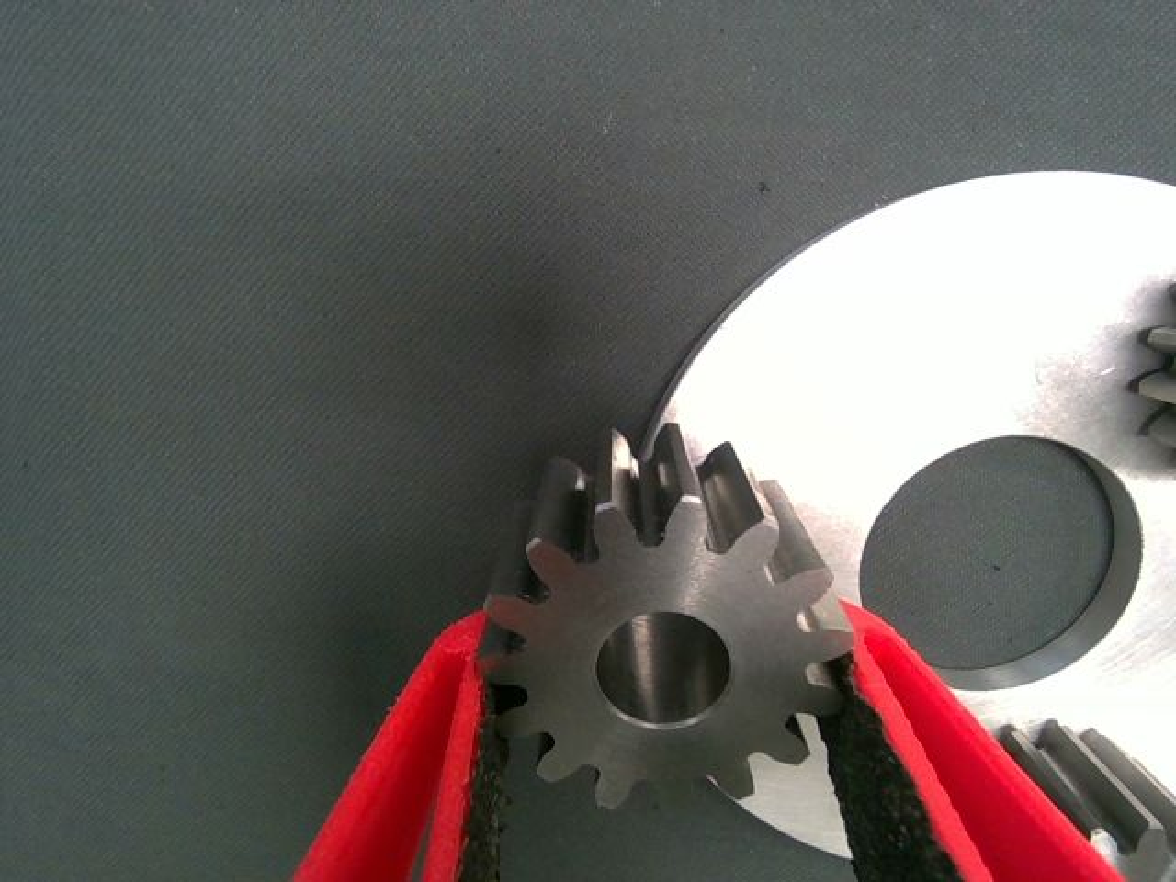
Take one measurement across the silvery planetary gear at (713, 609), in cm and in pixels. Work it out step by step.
Physical size ~ 4.1 cm
Edge pixels: (487, 627), (837, 600)
Size in the image = sqrt((837 - 487)**2 + (627 - 600)**2) = 351 px
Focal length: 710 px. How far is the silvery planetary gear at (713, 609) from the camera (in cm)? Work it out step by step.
Distance from the camera = focal length * physical size / size in the image = 710 * 4.1 / 351 = 8.3 cm
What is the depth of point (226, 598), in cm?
14.3
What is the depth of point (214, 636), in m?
0.145
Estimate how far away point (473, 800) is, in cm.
6.7
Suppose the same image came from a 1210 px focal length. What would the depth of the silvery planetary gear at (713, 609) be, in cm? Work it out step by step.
Distance from the camera = focal length * physical size / size in the image = 1210 * 4.1 / 351 = 14.1 cm
